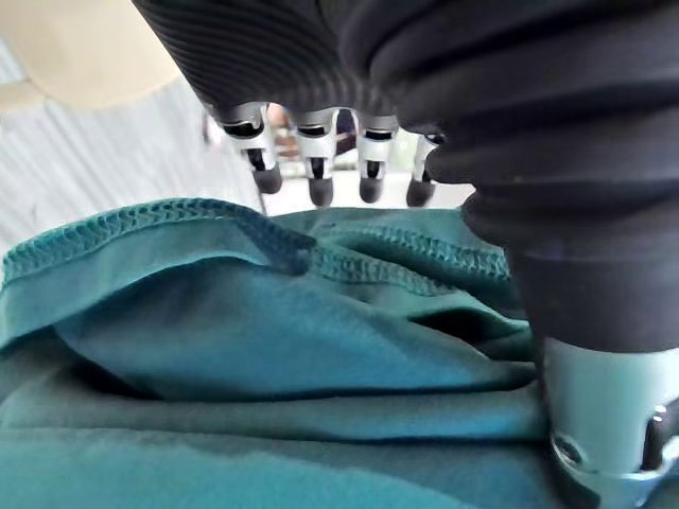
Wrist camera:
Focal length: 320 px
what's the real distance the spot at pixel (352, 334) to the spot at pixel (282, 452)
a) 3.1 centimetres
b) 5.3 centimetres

a)

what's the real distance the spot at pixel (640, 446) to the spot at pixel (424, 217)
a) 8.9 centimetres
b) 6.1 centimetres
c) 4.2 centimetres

a)

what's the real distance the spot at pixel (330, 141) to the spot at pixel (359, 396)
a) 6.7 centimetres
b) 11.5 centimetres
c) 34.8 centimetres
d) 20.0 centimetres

b)

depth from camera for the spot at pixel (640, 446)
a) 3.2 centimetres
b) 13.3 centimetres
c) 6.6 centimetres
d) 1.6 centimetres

c)

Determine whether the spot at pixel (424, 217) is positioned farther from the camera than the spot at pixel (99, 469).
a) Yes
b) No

a)

